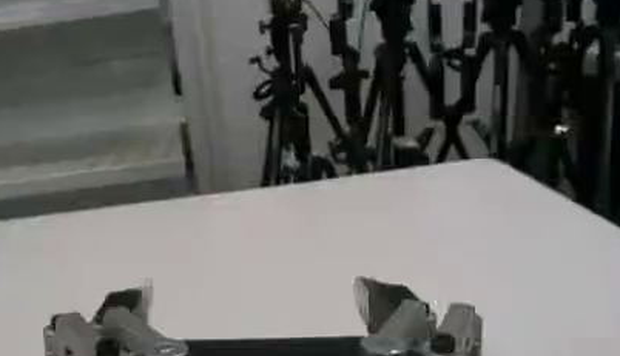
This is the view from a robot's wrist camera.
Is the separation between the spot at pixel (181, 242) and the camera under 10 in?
No.
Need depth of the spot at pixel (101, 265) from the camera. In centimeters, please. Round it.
~53 cm.
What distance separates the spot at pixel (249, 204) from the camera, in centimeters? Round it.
~66 cm.
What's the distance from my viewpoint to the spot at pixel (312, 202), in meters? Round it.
~0.65 m.
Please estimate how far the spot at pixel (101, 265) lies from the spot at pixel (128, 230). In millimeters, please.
~88 mm.
